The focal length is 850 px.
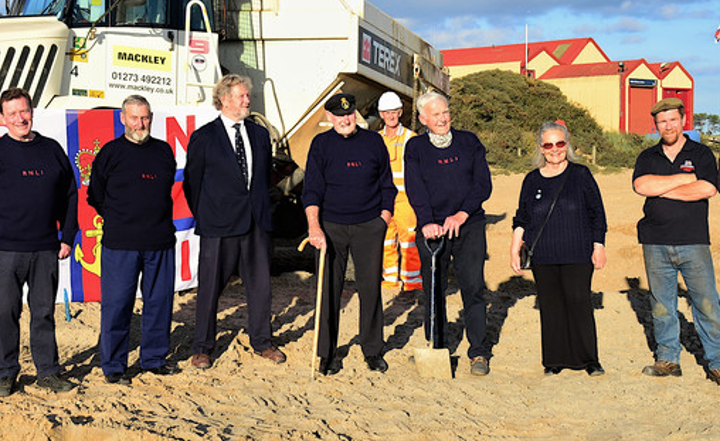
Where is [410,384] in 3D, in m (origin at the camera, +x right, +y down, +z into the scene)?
(0.32, 1.05, 5.48)

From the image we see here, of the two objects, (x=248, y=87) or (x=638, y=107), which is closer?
(x=248, y=87)

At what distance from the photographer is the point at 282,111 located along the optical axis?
9.12m

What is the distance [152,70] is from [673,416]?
5.57 m

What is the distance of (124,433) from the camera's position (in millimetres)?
4137

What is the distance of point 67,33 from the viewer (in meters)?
7.90

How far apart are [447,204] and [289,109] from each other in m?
3.82

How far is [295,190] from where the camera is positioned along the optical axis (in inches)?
368

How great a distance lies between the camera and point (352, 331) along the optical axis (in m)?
7.01

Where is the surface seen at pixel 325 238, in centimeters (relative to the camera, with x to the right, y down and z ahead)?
(-23, 12, 568)

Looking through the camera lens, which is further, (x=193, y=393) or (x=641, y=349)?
(x=641, y=349)

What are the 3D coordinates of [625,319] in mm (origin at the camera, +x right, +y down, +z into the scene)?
(2192, 820, 7178)

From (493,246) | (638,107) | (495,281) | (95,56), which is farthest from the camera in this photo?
(638,107)

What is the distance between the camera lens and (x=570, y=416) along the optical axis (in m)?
4.91

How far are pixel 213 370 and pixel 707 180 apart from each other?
11.0ft

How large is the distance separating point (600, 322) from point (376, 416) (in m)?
3.00

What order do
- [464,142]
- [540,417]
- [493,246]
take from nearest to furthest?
[540,417], [464,142], [493,246]

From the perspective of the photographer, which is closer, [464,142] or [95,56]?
[464,142]

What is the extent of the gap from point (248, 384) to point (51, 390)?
1.20 m

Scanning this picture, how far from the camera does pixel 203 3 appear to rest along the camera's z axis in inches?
331

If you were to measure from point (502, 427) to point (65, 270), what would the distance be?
4.18 meters

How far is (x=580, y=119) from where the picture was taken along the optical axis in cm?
3680

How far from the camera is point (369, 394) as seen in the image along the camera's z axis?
5.24m
